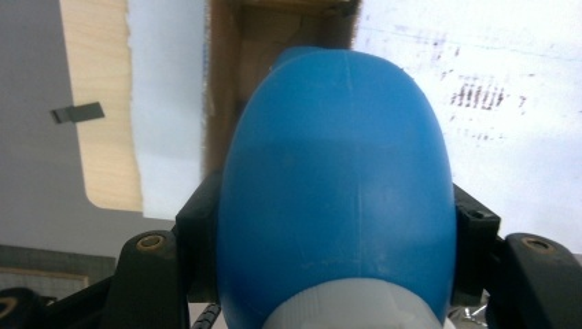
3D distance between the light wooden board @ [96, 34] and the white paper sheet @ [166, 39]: 8.8 cm
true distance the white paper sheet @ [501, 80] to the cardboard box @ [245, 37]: 34.1 cm
